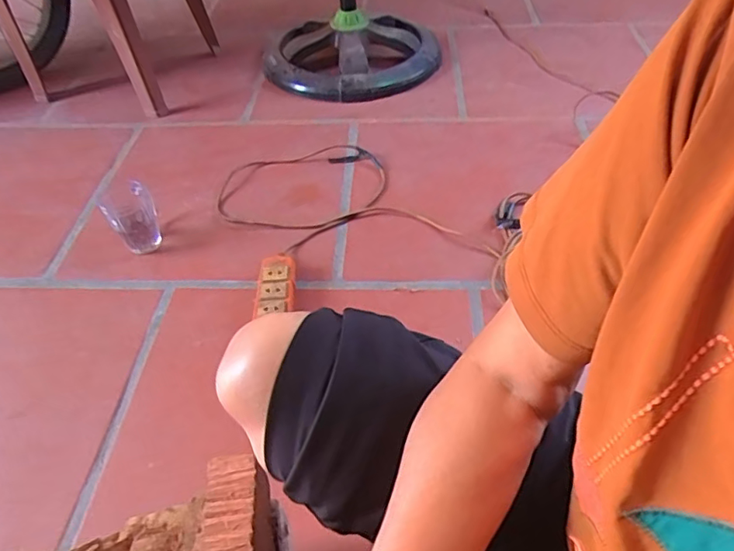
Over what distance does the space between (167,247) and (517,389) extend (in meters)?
0.82

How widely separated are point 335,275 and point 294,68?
0.70 metres

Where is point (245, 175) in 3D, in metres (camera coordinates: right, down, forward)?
(-0.258, -0.213, 1.126)

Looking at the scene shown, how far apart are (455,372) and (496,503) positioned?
0.09 m

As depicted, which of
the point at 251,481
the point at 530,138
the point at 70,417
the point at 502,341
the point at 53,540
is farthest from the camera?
the point at 530,138

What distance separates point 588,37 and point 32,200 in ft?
4.85

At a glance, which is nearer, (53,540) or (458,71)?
(53,540)

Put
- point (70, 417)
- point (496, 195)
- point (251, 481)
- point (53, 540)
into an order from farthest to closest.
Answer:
point (496, 195), point (70, 417), point (53, 540), point (251, 481)

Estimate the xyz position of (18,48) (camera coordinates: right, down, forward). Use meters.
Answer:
(-0.850, -0.553, 1.293)

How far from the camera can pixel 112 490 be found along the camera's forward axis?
0.68m

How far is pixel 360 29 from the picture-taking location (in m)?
1.36

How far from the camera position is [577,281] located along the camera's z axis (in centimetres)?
28.0

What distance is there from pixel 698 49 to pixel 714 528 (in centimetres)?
20.8

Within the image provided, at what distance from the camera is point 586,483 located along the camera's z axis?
296 mm

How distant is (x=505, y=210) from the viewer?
100.5cm

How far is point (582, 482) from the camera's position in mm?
301

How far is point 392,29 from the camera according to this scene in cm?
142.8

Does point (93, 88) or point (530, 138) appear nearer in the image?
point (530, 138)

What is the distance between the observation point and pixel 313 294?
90.2cm

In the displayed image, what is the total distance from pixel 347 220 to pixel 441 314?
0.28 meters

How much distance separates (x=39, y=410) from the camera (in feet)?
2.55

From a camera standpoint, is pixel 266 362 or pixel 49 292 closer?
pixel 266 362

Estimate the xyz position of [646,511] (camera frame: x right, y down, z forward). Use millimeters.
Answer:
(139, 118, 264)
